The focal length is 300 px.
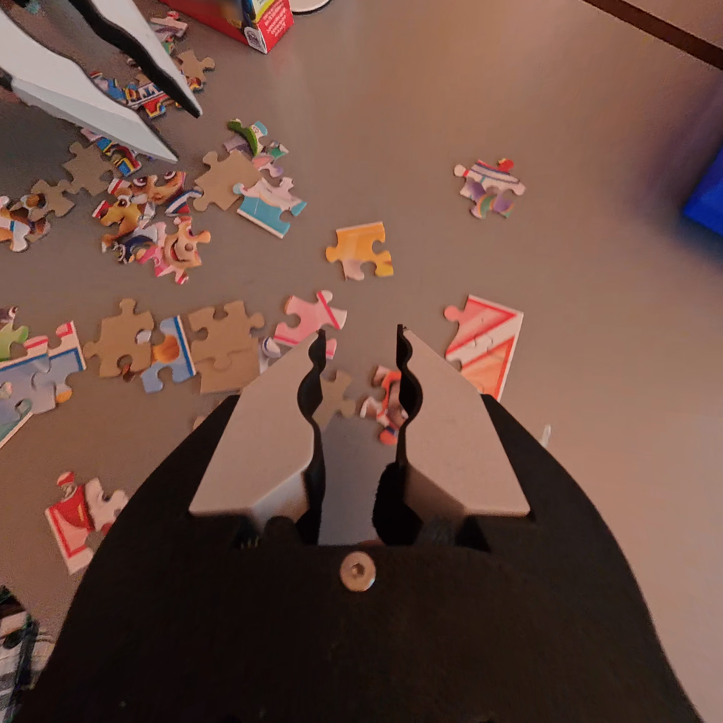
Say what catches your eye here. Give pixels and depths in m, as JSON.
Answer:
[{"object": "red cardboard puzzle box", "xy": [270, 27], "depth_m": 0.237}]

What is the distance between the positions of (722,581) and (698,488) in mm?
48

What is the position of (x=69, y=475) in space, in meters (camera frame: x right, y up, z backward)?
(-0.176, -0.069, -0.183)

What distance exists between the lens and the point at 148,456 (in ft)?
0.61

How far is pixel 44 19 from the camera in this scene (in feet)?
0.85

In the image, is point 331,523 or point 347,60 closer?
point 331,523

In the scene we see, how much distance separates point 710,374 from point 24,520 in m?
0.42

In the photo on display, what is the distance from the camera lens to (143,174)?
0.23m

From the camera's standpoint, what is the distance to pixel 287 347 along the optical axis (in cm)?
19.8

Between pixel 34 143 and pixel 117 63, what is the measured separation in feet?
0.31

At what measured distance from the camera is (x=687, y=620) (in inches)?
6.39

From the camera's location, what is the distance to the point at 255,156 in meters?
0.23

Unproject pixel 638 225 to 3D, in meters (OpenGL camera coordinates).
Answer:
(0.192, 0.094, -0.211)

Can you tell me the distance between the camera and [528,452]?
75 millimetres

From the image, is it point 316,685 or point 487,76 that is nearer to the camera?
point 316,685

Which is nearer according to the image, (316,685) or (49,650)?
(316,685)

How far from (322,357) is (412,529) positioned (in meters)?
0.12

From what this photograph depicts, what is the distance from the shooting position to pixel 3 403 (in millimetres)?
191
